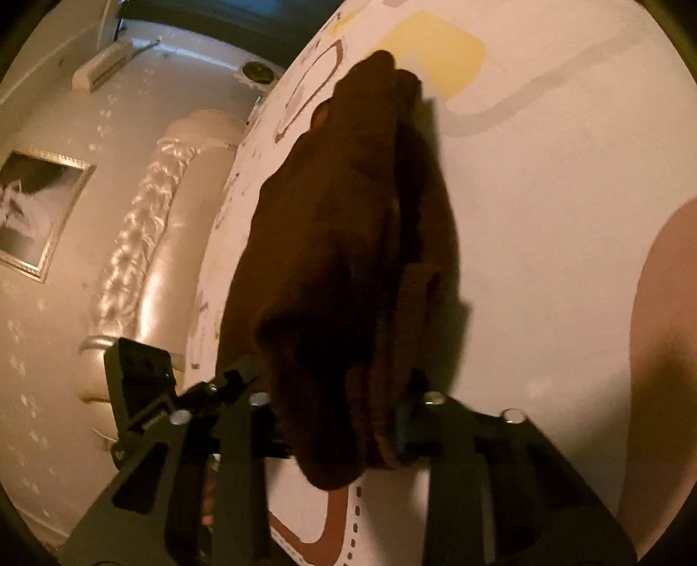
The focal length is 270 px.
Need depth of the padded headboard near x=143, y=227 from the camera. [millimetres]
~1067 millimetres
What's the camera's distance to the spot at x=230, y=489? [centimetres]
~4.1 centimetres
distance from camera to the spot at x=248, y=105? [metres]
~1.736 metres
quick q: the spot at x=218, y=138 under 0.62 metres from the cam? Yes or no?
no
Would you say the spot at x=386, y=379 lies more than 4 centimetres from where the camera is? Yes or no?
yes
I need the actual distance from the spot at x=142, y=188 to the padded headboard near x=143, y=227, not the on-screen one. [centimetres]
~28.8 centimetres
